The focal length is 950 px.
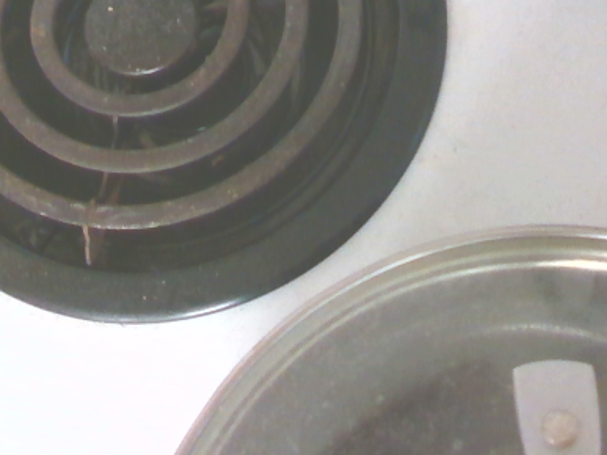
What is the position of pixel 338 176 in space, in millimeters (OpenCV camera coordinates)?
(10, -15, 285)

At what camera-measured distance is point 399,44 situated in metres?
0.291

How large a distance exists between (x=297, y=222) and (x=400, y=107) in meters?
0.047

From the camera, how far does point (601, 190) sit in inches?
10.97

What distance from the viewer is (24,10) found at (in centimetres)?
30.8

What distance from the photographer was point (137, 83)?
29.8 centimetres

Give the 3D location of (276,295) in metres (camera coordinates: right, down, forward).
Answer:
(-0.008, 0.020, 0.285)

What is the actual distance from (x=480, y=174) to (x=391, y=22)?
55 mm

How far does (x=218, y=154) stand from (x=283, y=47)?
0.126 ft

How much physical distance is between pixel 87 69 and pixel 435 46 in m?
0.109

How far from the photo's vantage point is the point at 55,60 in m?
0.300

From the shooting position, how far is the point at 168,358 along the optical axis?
0.939 ft

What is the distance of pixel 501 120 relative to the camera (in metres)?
0.287

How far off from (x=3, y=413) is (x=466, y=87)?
0.557 ft

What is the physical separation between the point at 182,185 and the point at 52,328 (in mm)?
58

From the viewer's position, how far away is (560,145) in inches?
11.14

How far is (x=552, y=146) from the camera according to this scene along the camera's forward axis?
0.929 ft

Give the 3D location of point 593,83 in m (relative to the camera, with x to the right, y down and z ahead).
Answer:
(0.088, -0.044, 0.286)
